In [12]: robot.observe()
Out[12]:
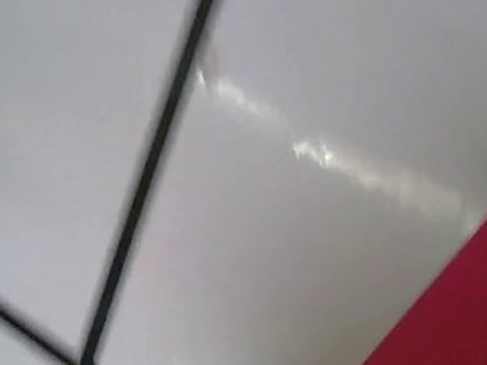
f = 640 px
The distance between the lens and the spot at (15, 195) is 0.113 m.
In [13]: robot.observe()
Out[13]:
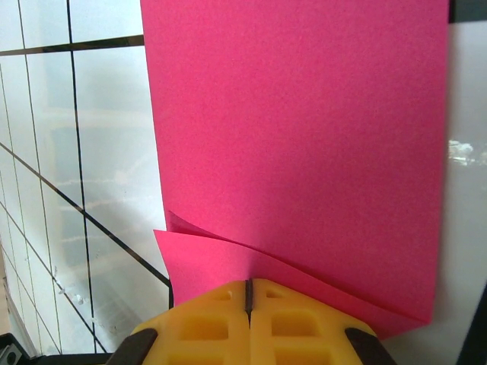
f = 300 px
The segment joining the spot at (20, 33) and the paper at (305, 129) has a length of 0.267 m.
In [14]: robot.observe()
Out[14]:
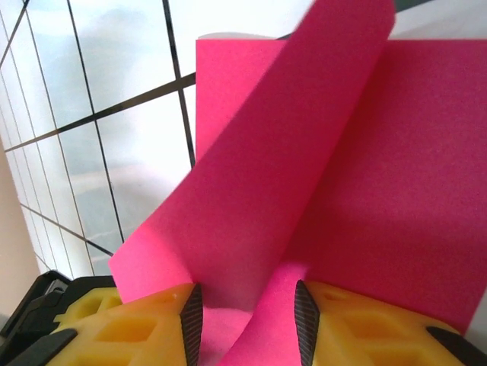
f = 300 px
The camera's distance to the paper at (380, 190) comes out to 0.069 m.
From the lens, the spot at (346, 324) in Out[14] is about 0.068 m away.
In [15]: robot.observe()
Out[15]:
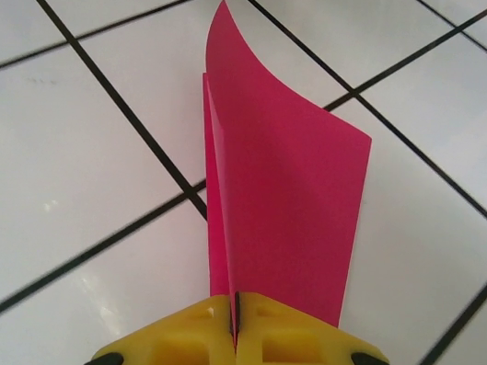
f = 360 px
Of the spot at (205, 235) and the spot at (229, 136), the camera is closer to the spot at (205, 235).
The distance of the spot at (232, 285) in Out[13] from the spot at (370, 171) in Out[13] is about 0.048 m.
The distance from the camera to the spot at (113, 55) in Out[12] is 0.103 m.
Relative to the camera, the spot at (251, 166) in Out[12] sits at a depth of 0.092 m.
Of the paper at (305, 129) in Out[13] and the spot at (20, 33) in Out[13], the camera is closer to the paper at (305, 129) in Out[13].
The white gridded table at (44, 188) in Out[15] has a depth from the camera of 0.134 m.
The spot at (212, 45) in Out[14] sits 0.097 m from the camera.
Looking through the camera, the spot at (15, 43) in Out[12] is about 0.112 m away.
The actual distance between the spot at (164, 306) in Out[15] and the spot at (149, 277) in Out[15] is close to 0.011 m.
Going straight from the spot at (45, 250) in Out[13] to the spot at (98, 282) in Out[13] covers 0.131 m.
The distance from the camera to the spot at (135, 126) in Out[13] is 0.131 m.
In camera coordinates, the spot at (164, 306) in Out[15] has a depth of 0.121 m.
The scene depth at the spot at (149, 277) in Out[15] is 0.125 m.
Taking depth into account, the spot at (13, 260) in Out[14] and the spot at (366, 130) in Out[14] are 0.731 m apart.
